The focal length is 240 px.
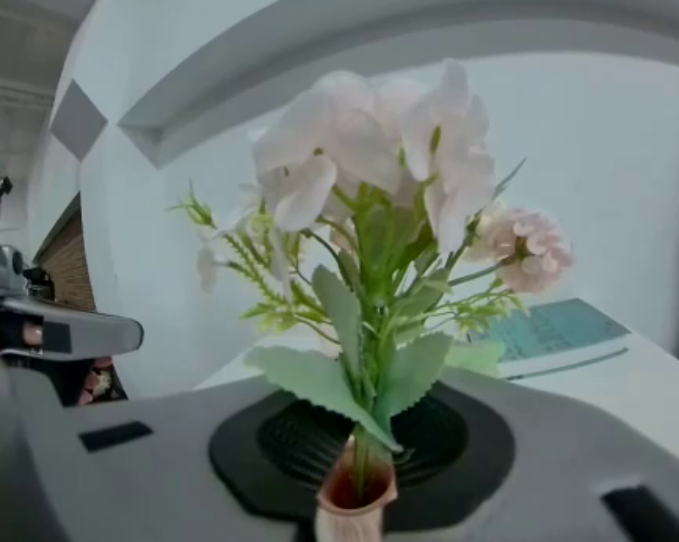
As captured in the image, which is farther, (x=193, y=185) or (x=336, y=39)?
(x=193, y=185)

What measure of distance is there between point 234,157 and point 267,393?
2.170ft

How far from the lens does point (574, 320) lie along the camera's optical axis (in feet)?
0.97

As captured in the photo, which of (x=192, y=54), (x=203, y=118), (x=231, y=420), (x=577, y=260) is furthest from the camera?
(x=203, y=118)

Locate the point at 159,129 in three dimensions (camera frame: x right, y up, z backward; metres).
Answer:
(-0.678, 0.492, -0.672)

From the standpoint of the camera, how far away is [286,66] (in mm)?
470

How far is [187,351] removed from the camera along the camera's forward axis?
801mm

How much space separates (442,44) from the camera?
33.9 cm

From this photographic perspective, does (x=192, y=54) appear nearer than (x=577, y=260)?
No

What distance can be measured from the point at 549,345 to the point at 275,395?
1.307 ft

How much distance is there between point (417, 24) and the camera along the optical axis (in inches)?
13.44

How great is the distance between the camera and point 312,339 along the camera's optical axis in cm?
56.0

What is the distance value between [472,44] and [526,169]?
0.985 ft

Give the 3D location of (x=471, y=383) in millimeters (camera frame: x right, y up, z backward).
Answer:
(46, -41, -74)

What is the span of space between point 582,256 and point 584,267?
0.080 ft

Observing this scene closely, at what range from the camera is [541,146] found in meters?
0.33

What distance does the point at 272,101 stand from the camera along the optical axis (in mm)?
504

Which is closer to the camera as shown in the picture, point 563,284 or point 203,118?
point 563,284

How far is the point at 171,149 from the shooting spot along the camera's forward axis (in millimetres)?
667

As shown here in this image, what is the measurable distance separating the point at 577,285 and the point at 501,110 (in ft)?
1.32

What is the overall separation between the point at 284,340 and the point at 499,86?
750mm

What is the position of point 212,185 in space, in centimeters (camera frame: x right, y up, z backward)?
(-37.3, 23.7, -62.2)

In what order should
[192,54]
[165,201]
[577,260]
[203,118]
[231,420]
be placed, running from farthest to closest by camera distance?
[165,201] → [203,118] → [192,54] → [577,260] → [231,420]
